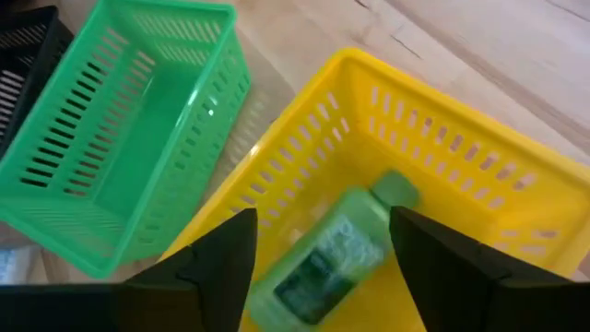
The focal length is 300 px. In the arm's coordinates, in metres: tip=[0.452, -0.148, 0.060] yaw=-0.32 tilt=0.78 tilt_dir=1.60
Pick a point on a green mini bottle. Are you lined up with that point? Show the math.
Green mini bottle: at (334, 248)
Where the gripper would land if it went straight down: (340, 226)
Error right in the picture ≈ -0.003 m
Error up in the picture ≈ -0.009 m
Picture right, in the arm's axes = (cos(yaw), sin(yaw)) = (cos(-0.32), sin(-0.32)) = (0.949, -0.315)
Picture up, in the arm's axes = (-sin(yaw), cos(yaw)) = (0.315, 0.949)
Move = error right · picture right + error up · picture up = -0.003 · (0.949, -0.315) + (-0.009) · (0.315, 0.949) = (-0.006, -0.008) m
Goal = tip + move = (0.452, -0.148) + (-0.006, -0.008) = (0.446, -0.156) m
Distance to move = √((-0.006)² + (-0.008)²) = 0.010 m
Lined up (within 0.02 m)? 0.010 < 0.02, so yes
